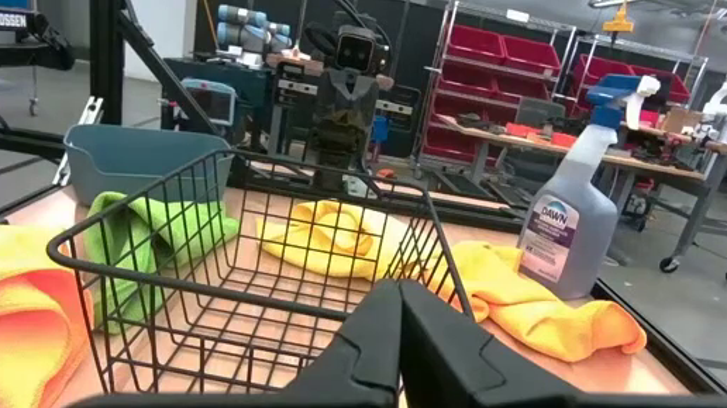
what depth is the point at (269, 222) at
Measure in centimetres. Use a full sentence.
From where the picture was taken, the point at (269, 222) is about 60.3 centimetres away.
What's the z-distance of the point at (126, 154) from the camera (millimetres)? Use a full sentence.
Measured from the camera, the point at (126, 154) is 649 millimetres away.
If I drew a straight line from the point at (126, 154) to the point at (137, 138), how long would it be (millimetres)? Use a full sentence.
In the real scene, the point at (126, 154) and the point at (137, 138) are separated by 27 millimetres, point to point.
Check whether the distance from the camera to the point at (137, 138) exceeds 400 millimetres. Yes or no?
yes
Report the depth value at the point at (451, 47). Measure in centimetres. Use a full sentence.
The distance between the lens and the point at (451, 47) is 405.8 centimetres.
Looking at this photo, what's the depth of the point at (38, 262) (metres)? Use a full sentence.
The z-distance from the camera to the point at (38, 262) is 0.315 metres.
